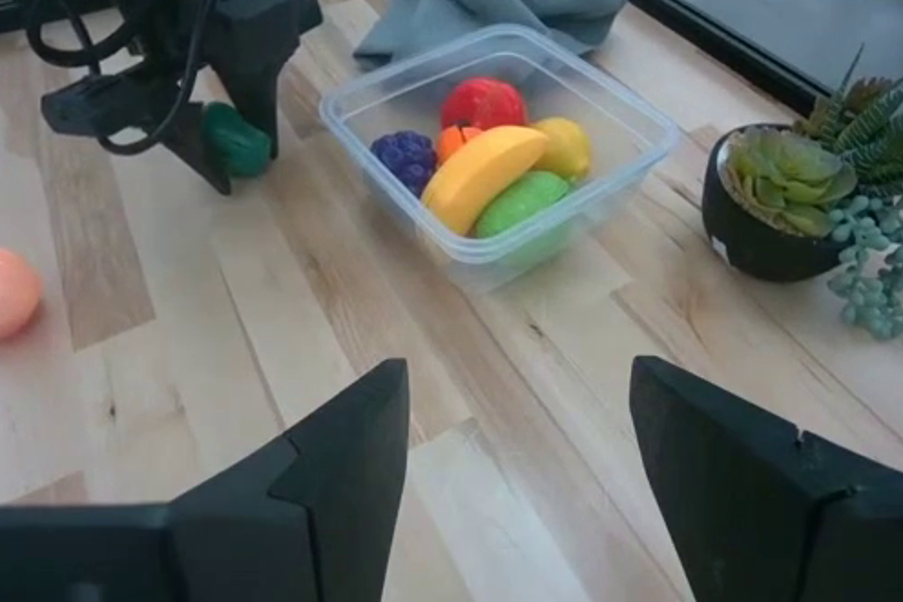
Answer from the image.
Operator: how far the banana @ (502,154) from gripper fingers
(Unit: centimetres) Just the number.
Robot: 24.0
